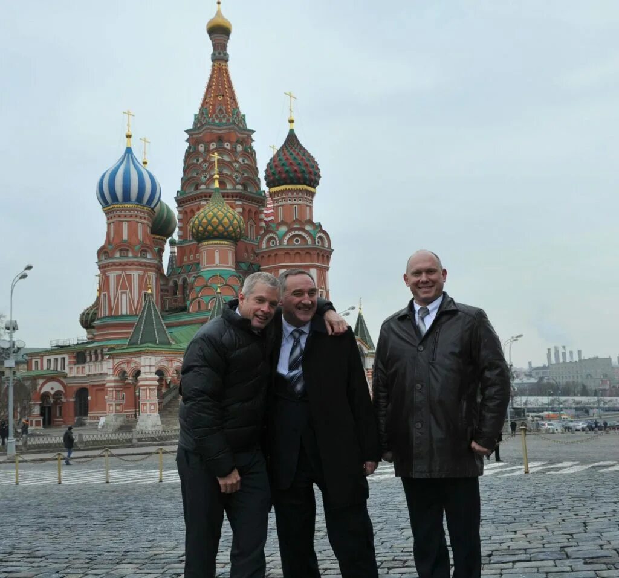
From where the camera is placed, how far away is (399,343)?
5051 millimetres

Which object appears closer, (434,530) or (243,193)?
(434,530)

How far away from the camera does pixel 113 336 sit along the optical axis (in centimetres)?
5188

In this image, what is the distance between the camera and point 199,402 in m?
4.69

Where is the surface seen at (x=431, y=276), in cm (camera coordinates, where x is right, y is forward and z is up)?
(79, 508, 8)

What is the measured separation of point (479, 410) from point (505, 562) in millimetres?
1607

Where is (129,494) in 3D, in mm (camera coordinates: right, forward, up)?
(-2952, 12875, -3383)

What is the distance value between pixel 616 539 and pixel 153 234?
58.7 meters

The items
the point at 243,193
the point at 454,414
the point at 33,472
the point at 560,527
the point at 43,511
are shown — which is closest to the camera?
the point at 454,414

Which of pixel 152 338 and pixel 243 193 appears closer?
pixel 152 338

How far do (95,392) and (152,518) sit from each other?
138 ft

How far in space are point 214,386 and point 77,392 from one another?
49612mm

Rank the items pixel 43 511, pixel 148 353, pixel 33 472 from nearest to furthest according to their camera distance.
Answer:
pixel 43 511 → pixel 33 472 → pixel 148 353

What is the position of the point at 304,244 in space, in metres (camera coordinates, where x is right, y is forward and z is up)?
(-0.31, 53.88, 3.07)

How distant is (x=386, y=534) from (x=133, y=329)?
130ft

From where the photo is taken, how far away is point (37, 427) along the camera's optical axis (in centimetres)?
5075

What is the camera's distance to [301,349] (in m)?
5.07

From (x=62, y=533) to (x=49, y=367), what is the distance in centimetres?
4994

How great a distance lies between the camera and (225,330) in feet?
16.0

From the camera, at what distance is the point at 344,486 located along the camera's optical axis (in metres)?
4.82

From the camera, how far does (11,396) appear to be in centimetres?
2762

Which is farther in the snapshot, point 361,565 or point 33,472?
point 33,472

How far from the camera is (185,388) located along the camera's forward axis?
4.80 m
